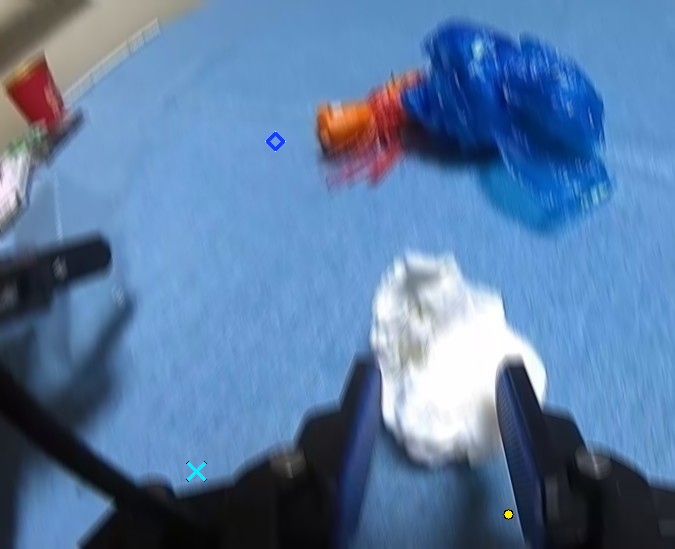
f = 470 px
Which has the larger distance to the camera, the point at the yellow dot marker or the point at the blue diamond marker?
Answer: The point at the blue diamond marker
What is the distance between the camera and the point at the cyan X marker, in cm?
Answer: Approx. 17.0 centimeters
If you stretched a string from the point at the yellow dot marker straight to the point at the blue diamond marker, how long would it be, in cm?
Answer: Approx. 25.0 centimeters
